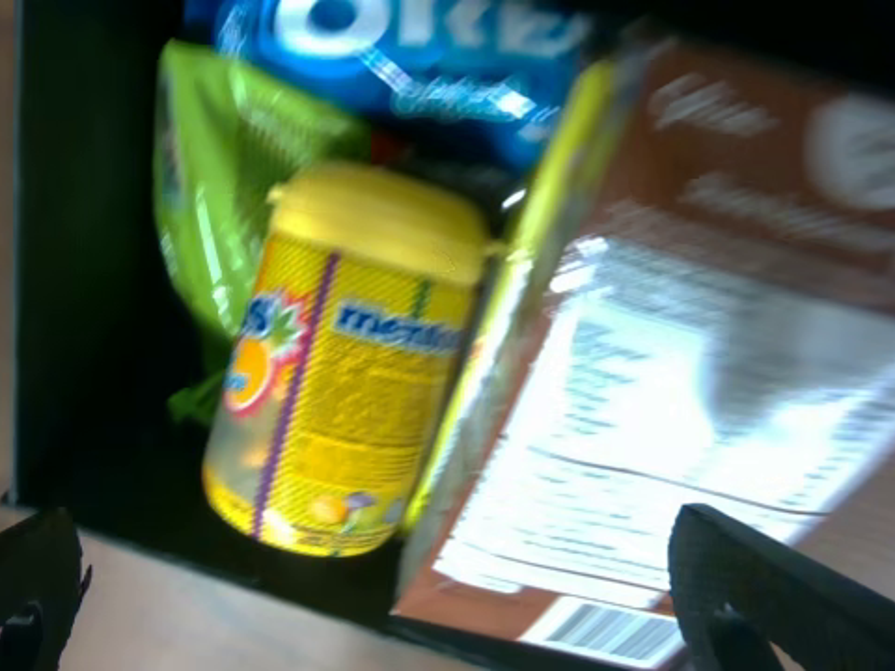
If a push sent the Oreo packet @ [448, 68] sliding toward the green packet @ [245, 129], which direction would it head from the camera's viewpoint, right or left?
left
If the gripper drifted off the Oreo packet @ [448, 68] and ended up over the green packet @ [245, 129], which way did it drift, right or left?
left
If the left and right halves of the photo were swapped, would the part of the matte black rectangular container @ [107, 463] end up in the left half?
no
